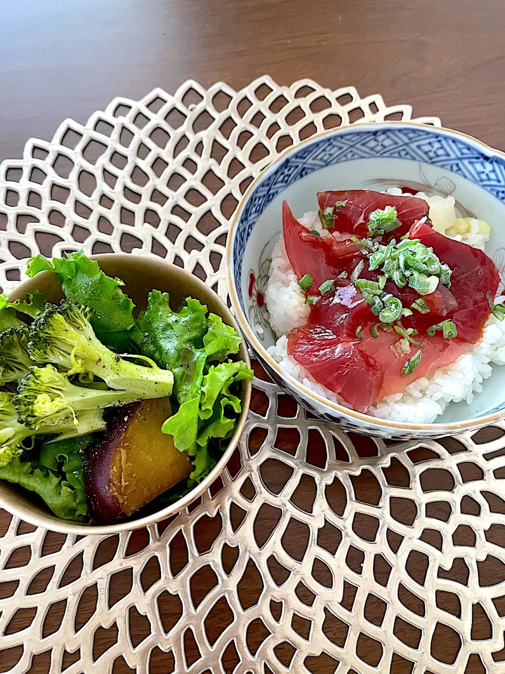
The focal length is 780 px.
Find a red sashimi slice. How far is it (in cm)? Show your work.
Pixel: (370, 204)
Endpoints: (320, 207), (427, 214)
Apparent size = sqrt((427 - 320)**2 + (214 - 207)**2) = 107 px
Physical size ~ 4.8 cm
Distance from the camera = focal length * physical size / apparent size = 780 * 4.8 / 107 = 35.0 cm
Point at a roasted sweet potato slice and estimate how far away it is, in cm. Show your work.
Pixel: (132, 462)
Endpoints: (99, 523), (168, 399)
Apparent size = sqrt((168 - 99)**2 + (523 - 399)**2) = 142 px
Physical size ~ 5.3 cm
Distance from the camera = focal length * physical size / apparent size = 780 * 5.3 / 142 = 29.1 cm
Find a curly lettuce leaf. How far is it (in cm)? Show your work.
Pixel: (194, 374)
Endpoints: (166, 293), (214, 463)
Apparent size = sqrt((214 - 166)**2 + (463 - 293)**2) = 177 px
Physical size ~ 6.8 cm
Distance from the camera = focal length * physical size / apparent size = 780 * 6.8 / 177 = 30.0 cm
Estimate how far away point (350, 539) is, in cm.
32.3
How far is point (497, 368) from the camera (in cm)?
34.2
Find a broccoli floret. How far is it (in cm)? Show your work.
Pixel: (90, 354)
Endpoints: (32, 323), (168, 394)
Apparent size = sqrt((168 - 32)**2 + (394 - 323)**2) = 153 px
Physical size ~ 5.7 cm
Distance from the camera = focal length * physical size / apparent size = 780 * 5.7 / 153 = 29.1 cm
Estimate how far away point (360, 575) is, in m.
0.318
